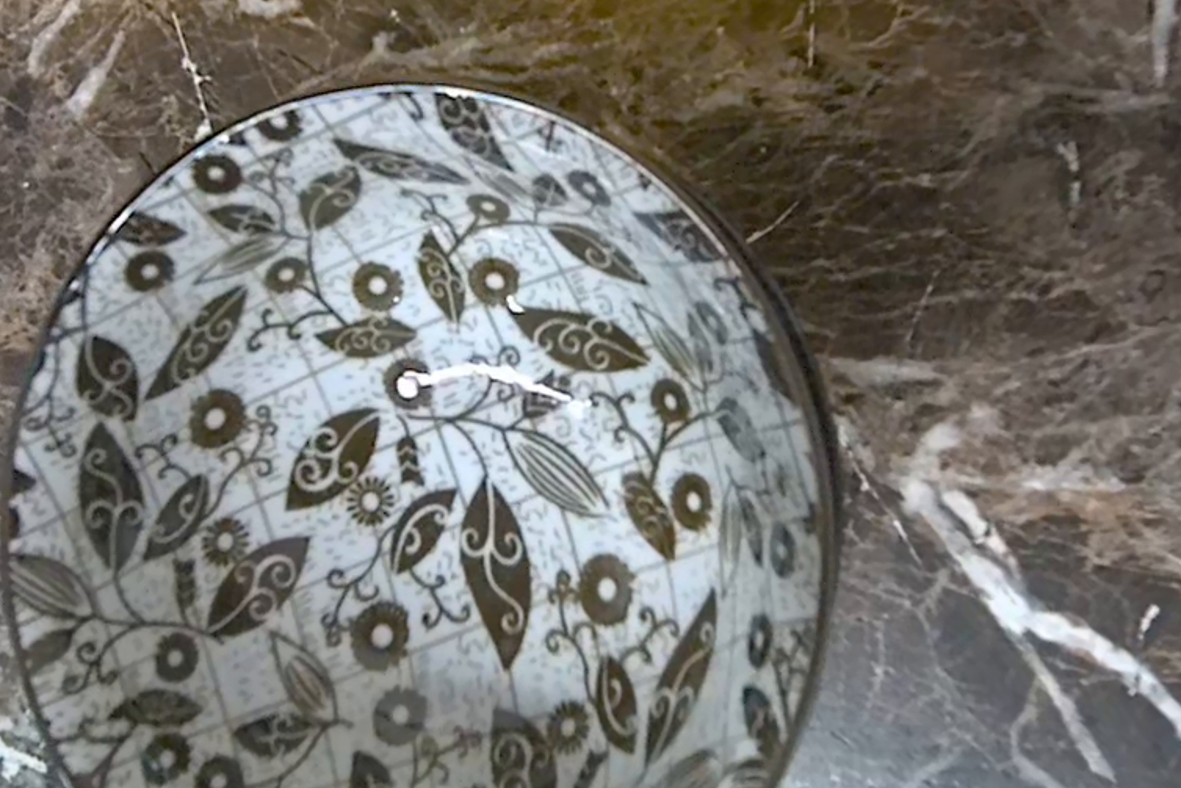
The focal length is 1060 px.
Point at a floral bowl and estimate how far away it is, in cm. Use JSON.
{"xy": [423, 542], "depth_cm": 19.0}
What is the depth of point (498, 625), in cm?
18.6
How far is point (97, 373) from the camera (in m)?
0.157
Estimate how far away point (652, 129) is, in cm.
22.3
